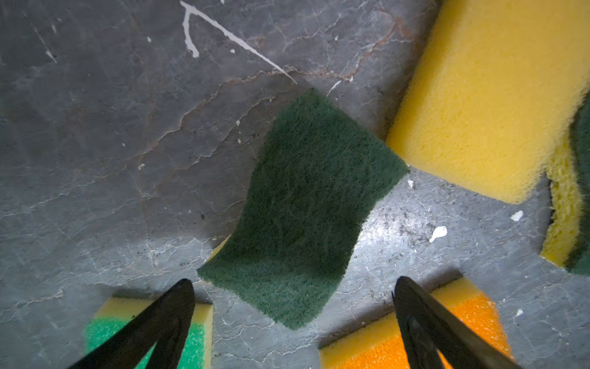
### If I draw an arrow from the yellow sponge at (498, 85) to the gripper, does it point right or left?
Left

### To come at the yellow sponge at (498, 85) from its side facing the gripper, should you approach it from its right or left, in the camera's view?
Left

